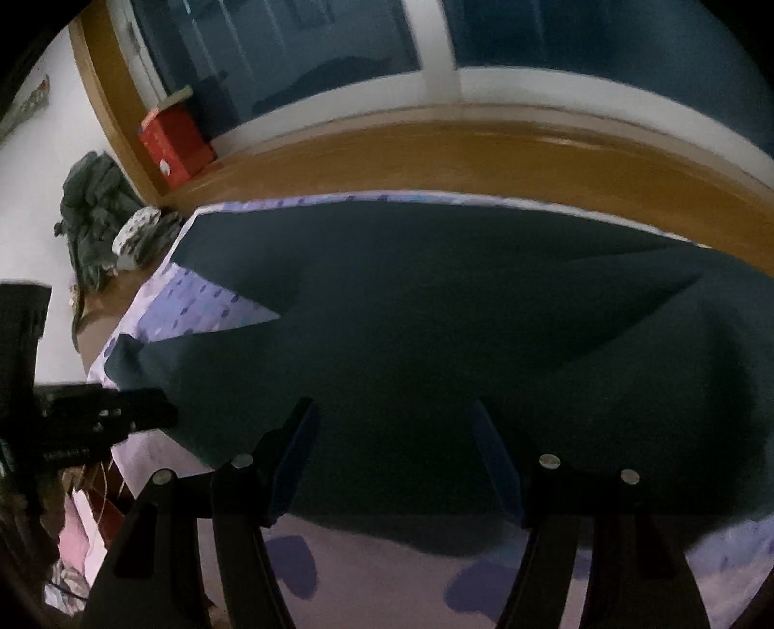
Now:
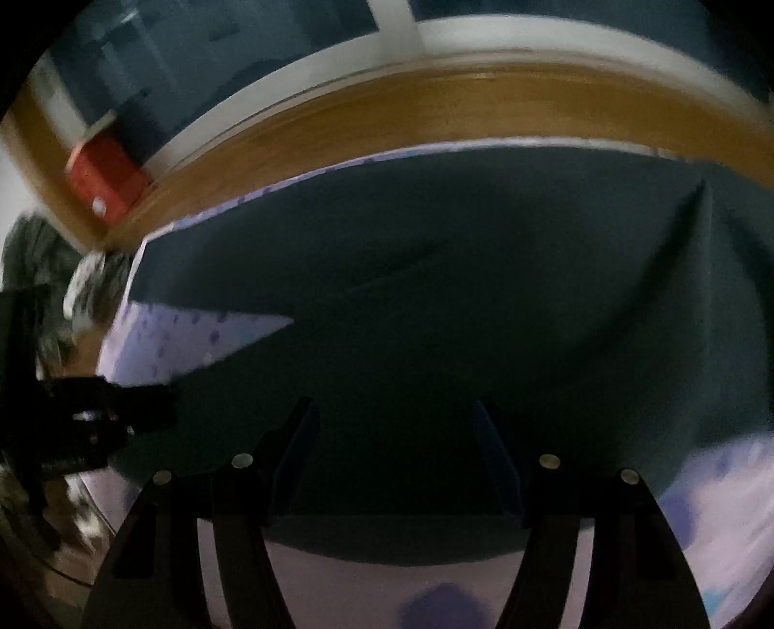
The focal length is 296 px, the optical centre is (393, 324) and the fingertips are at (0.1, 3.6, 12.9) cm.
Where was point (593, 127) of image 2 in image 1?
[602, 201]
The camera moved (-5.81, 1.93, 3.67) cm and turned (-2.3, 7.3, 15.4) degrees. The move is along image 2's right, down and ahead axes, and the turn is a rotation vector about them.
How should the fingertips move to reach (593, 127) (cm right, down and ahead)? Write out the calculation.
Match in image 1: (602, 201)
Lens distortion: too large to triangulate
Estimated depth ≈ 16.6 cm
Right of the camera ≈ 17.1 cm
Down from the camera ≈ -16.8 cm
Offset = (right, down, depth) − fingertips = (17.1, -16.8, 16.6) − (0.1, 3.6, 12.9) = (17.0, -20.4, 3.7) cm
If I closed now, would that point be between the fingertips? no
